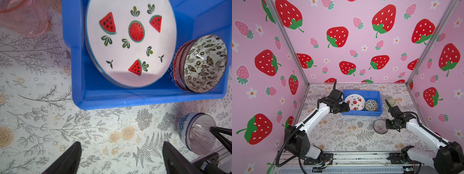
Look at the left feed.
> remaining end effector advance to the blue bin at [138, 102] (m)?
~0.075 m.
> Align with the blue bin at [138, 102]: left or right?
Right.
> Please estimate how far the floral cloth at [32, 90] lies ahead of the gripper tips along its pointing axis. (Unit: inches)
~4.3 in.
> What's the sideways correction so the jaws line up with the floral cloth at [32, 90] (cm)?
Left 17.2 cm.
